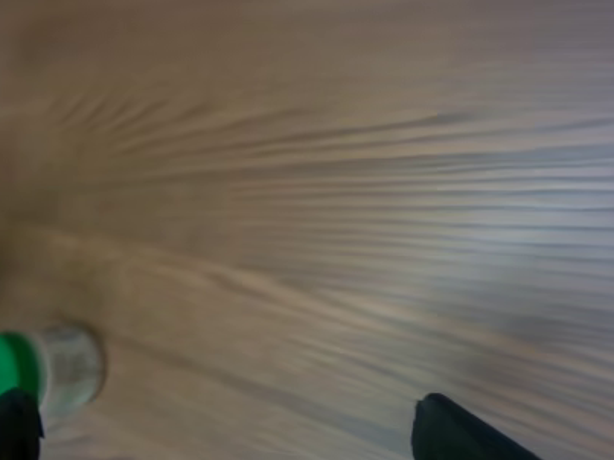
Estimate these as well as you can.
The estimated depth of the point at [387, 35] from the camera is 13.0 inches.
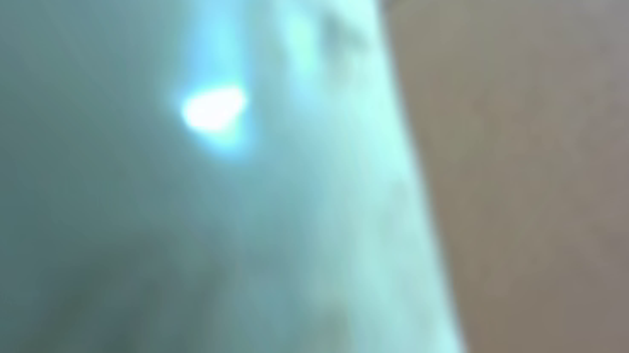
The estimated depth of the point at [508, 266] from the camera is 13.5 inches.
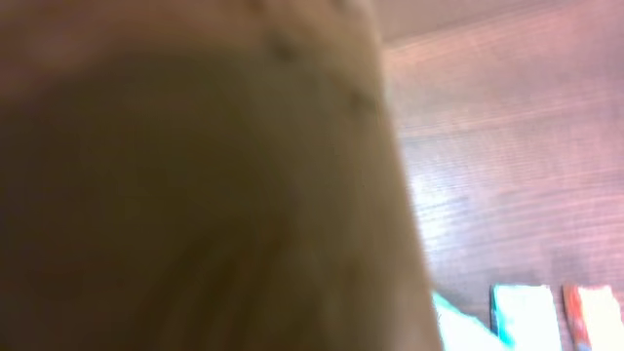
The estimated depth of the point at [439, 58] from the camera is 19.0 inches.
